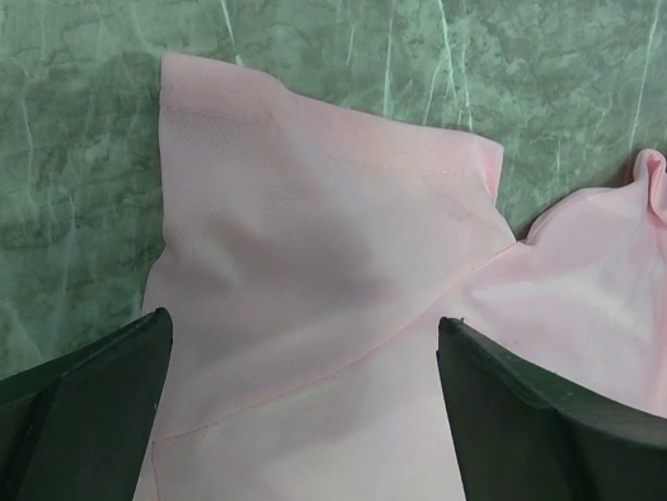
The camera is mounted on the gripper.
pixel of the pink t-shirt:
337,441
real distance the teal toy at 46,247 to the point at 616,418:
no teal toy visible
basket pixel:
basket not visible
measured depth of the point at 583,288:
29.8 centimetres
